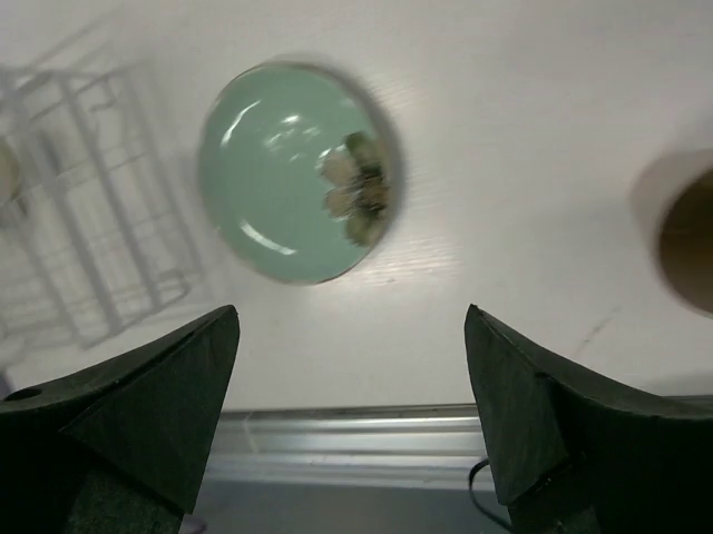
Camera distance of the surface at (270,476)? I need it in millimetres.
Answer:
560 millimeters
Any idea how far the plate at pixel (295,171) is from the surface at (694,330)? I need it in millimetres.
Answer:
361 millimeters
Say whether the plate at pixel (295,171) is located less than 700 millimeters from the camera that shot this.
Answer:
yes
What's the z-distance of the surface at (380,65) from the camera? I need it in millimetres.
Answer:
362 millimeters
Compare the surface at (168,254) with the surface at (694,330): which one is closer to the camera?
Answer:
the surface at (694,330)
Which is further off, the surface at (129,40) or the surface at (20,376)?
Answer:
the surface at (20,376)
